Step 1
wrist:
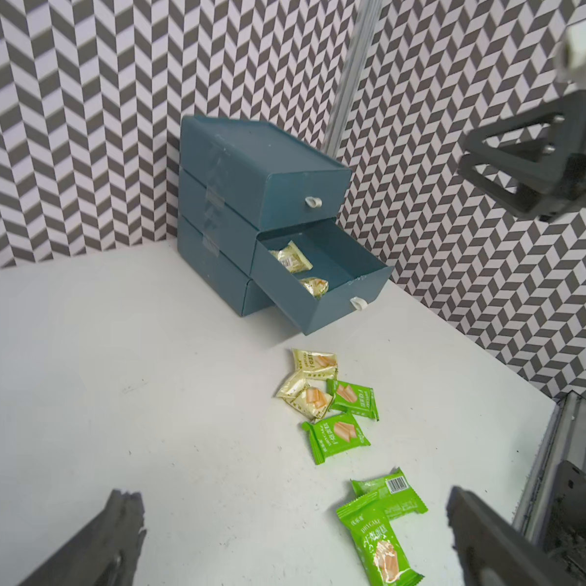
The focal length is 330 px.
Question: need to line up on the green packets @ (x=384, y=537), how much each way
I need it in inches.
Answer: 4.5in right and 10.3in down

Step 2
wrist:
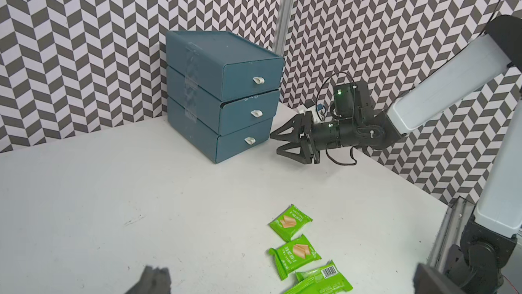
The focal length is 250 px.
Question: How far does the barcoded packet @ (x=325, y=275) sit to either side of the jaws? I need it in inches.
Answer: 3.1in right

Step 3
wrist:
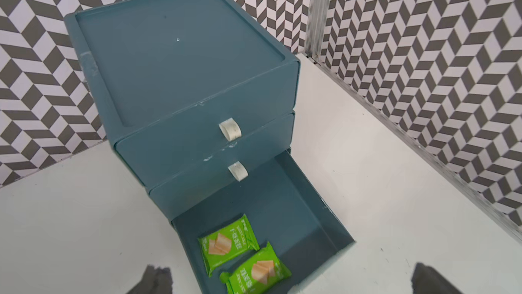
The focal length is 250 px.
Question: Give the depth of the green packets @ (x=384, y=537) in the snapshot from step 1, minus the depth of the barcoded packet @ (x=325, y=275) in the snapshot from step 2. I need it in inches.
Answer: -3.3in

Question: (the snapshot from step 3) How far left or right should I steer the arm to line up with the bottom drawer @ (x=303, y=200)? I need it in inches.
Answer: 1.7in right

